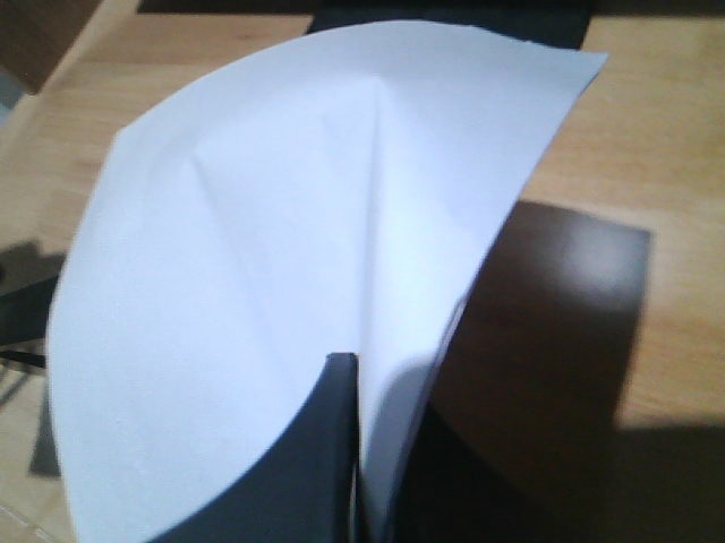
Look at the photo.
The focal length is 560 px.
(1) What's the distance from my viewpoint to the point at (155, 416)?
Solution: 5.2 in
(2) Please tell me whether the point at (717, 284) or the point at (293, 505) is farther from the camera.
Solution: The point at (717, 284)
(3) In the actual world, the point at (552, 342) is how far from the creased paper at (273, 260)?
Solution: 6.8 in
